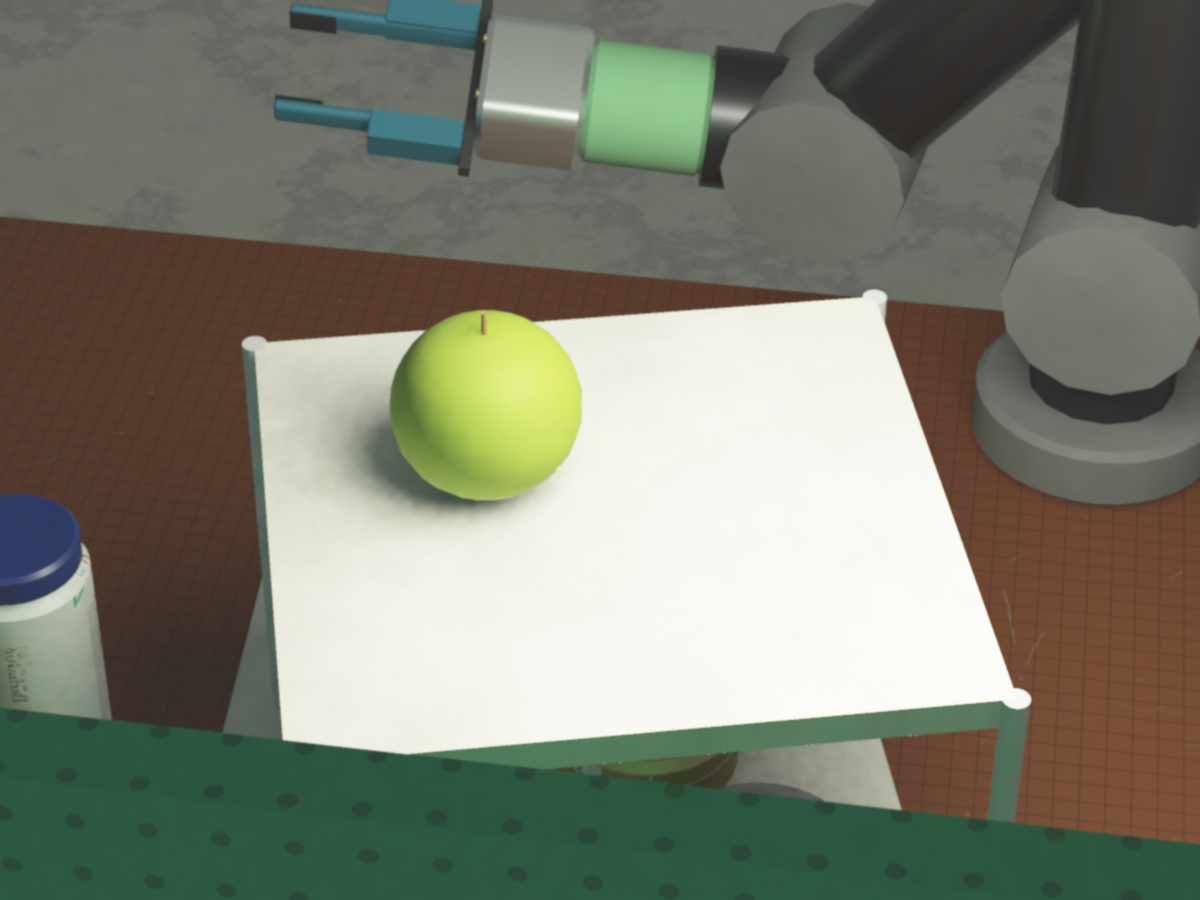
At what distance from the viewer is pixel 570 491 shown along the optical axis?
1197 millimetres

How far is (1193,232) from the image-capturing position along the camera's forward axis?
4.792 ft

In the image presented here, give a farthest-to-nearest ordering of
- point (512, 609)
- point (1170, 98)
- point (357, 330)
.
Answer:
point (357, 330) → point (1170, 98) → point (512, 609)

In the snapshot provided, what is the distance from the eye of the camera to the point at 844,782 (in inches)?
53.04

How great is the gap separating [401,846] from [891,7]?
967 mm

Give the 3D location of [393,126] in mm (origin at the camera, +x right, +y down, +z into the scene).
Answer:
(-109, -171, 1569)

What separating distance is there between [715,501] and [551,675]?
0.121 metres

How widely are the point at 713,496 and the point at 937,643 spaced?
120mm

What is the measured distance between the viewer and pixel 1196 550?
1.500 m

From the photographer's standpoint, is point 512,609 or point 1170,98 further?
point 1170,98

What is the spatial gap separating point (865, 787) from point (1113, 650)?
171 millimetres

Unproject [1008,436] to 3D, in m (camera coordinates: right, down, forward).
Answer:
(0.211, -0.007, 1.527)

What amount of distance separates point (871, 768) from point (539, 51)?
446mm

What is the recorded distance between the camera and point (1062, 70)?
333.4 cm

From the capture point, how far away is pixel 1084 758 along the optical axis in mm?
1383

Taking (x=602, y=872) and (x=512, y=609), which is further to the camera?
(x=512, y=609)

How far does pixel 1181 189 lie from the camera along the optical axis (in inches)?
56.53

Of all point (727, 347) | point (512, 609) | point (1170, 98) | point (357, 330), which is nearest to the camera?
point (512, 609)

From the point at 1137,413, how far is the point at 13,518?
58.5 cm

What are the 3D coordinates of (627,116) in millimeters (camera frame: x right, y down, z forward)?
(15, -176, 1564)

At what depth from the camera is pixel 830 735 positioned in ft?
3.618

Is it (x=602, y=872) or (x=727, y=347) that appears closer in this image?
(x=602, y=872)

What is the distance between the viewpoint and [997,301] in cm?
298.8
